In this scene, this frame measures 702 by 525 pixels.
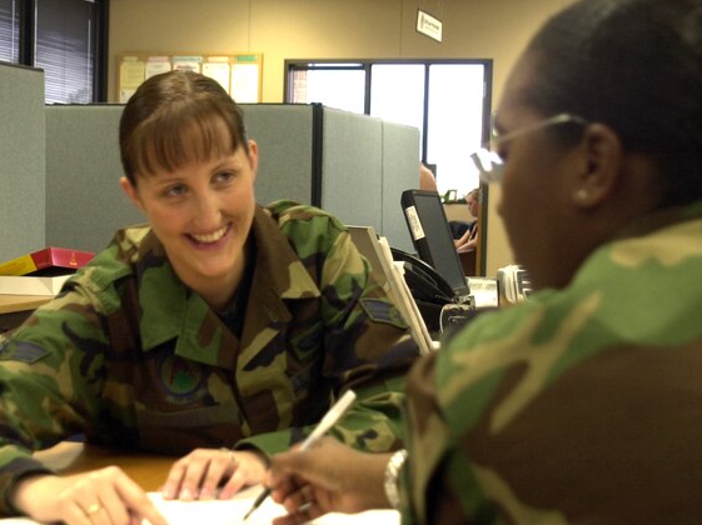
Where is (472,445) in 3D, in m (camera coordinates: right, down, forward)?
(0.07, 0.11, 0.71)

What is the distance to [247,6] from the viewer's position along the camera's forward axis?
969 centimetres

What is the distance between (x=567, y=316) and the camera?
0.69m

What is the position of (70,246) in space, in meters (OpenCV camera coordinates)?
(-0.91, -0.05, 3.89)

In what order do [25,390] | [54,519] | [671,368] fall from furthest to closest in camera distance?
1. [25,390]
2. [54,519]
3. [671,368]

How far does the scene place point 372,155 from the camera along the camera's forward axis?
14.3ft

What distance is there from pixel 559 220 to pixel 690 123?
11cm

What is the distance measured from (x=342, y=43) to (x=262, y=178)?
6.03 meters

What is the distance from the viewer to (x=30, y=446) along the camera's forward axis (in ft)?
4.48

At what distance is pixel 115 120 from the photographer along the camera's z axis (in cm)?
375

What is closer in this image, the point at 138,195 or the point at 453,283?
the point at 138,195

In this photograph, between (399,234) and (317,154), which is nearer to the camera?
(317,154)

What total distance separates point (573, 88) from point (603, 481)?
0.25m

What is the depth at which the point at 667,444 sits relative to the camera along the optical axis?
0.66 m

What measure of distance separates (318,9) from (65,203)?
19.8 feet

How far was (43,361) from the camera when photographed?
1.45 metres

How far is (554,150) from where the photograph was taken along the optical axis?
780 millimetres

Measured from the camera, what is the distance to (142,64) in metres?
9.94

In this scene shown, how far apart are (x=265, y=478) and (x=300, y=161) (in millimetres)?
2503

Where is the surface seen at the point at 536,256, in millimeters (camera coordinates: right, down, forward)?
(127, -4, 822)

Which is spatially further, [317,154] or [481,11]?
[481,11]

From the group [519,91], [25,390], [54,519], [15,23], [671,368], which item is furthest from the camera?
[15,23]

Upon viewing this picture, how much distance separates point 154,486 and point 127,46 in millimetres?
9005
